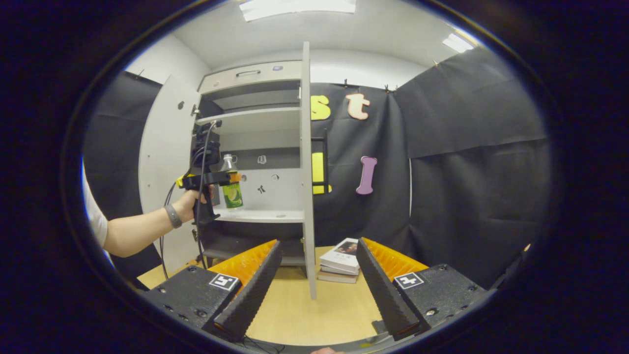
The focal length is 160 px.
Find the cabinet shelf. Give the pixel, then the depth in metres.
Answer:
(260, 215), 0.593 metres

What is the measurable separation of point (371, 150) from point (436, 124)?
0.518 m

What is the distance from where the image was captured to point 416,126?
887 millimetres

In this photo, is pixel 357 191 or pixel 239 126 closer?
pixel 239 126

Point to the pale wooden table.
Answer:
[304, 314]

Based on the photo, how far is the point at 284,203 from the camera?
781 millimetres

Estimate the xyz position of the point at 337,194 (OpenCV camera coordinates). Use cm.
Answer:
(15.2, 10.3, 103.5)

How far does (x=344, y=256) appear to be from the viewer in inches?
25.46

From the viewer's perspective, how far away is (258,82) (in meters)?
0.493

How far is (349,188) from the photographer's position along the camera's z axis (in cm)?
103.8

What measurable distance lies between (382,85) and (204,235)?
1792mm

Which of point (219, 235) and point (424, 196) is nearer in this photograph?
point (219, 235)

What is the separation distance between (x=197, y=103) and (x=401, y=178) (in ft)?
4.363

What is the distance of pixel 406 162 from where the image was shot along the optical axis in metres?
1.024

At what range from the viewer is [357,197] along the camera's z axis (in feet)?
3.470

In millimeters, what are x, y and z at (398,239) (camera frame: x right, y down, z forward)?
(682, 539, 1070)

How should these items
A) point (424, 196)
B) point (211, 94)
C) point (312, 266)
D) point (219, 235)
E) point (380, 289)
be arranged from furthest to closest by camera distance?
point (424, 196) → point (219, 235) → point (211, 94) → point (312, 266) → point (380, 289)

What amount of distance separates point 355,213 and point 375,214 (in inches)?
6.17

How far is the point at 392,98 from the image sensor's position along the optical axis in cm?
102.8
